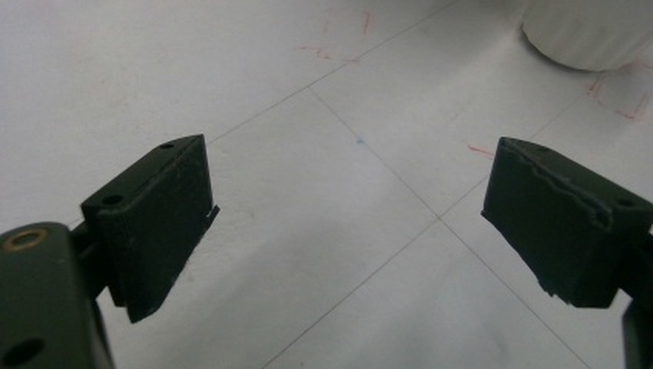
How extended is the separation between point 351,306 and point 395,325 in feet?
0.056

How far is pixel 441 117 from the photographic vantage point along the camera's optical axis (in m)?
0.167

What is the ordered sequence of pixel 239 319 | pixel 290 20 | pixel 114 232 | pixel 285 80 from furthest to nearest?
pixel 290 20 > pixel 285 80 > pixel 239 319 > pixel 114 232

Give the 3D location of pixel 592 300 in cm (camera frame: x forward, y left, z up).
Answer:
(7.0, -5.6, -2.4)

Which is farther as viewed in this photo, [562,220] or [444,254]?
[444,254]

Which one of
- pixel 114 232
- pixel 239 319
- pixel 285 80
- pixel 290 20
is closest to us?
pixel 114 232

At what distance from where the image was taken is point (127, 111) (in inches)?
6.45

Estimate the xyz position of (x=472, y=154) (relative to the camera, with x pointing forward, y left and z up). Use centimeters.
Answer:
(15.8, -6.9, 1.4)

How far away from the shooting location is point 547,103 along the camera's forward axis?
172 millimetres

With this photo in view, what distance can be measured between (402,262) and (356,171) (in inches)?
1.76

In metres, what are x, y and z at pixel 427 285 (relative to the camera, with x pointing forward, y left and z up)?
(0.129, -0.039, -0.039)

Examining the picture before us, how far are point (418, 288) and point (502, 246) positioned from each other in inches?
1.61

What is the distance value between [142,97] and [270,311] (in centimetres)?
12.5

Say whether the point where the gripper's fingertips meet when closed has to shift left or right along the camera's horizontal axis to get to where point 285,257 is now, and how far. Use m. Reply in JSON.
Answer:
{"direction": "left", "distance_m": 0.021}

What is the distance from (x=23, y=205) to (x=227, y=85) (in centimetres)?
10.3

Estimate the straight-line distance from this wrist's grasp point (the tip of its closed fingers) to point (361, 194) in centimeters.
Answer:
4.1

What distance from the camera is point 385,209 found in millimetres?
144

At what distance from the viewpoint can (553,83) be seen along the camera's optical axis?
0.587 ft

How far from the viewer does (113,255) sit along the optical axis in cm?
6.4

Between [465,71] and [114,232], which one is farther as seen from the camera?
[465,71]

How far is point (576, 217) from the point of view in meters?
0.068

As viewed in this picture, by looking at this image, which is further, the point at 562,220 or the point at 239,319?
the point at 239,319

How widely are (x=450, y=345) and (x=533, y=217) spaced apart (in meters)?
0.064

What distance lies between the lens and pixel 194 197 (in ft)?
0.284

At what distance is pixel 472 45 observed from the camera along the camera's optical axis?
19.1cm

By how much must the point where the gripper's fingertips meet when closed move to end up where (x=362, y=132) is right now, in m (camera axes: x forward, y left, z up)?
(0.054, -0.013, 0.020)

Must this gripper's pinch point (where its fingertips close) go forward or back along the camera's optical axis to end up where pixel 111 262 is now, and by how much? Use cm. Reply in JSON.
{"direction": "back", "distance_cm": 4.3}
